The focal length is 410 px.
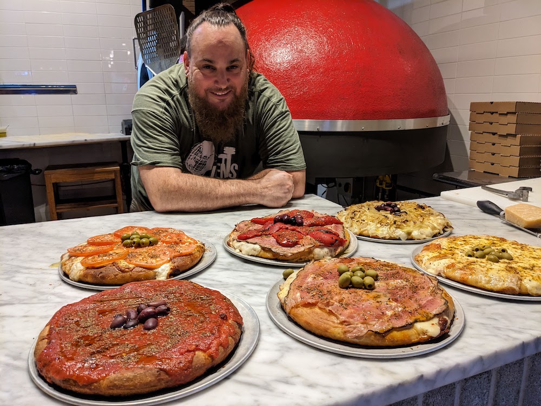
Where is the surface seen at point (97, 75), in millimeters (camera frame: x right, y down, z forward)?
(-2232, -1640, 5320)

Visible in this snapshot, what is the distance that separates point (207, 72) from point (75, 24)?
13.2 feet

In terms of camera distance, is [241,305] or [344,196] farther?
[344,196]

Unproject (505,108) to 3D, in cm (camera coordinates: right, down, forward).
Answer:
(184, -74, 324)

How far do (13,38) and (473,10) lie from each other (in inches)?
199

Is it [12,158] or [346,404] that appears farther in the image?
[12,158]

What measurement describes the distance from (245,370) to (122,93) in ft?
17.6

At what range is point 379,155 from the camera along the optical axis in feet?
9.37

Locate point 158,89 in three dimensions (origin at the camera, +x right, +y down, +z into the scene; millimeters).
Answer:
(-566, -572, 2086)

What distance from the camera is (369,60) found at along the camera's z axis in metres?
2.79

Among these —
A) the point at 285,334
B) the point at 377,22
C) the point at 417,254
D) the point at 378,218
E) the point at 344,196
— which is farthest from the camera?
the point at 344,196

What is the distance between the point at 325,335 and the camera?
872 millimetres

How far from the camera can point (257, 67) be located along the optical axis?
9.21 ft

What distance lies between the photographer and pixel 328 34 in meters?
2.79

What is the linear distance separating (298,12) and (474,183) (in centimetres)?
183

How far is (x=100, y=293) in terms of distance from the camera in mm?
1016

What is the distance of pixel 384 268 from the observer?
1117 mm

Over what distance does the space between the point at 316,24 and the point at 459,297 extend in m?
2.29

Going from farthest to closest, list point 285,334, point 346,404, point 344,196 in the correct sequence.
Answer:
point 344,196 → point 285,334 → point 346,404

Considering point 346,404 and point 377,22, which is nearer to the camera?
point 346,404

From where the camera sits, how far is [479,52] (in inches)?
153

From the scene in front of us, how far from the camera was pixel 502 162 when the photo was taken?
11.1ft

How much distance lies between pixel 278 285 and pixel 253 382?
375 mm
